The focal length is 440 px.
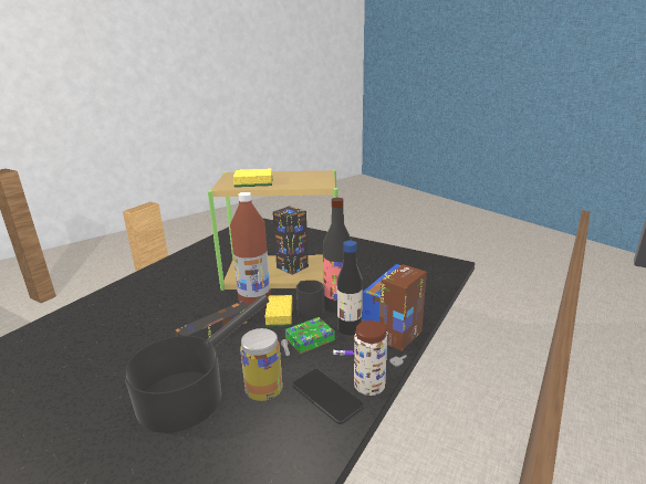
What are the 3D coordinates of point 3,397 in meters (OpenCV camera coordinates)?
(-0.651, 0.318, 0.898)

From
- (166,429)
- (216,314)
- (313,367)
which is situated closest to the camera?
(166,429)

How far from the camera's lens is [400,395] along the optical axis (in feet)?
6.085

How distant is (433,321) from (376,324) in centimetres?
31.2

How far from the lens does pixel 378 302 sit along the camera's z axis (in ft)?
3.427

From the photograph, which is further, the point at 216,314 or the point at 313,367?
the point at 216,314

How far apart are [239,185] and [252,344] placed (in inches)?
19.83

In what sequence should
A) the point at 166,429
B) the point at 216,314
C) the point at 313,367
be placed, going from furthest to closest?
the point at 216,314 → the point at 313,367 → the point at 166,429

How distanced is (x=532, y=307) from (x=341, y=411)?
196.9 cm

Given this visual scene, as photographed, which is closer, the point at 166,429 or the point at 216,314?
the point at 166,429

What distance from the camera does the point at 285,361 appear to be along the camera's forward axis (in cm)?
98.2

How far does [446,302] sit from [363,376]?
43.4 cm

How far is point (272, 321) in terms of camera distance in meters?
1.098

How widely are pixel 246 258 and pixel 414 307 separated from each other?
17.00 inches

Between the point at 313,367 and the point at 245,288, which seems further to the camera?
the point at 245,288

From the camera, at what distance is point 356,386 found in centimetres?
88.5

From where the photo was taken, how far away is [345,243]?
1.000 meters

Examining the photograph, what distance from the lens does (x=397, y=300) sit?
965 millimetres

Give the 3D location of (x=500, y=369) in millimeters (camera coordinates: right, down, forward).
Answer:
(801, 577, 1987)

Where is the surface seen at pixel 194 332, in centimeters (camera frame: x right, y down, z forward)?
(-30.0, 21.0, 102.4)

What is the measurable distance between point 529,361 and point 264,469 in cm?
167.8

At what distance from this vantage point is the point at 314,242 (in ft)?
5.183

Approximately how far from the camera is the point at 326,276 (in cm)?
112.9
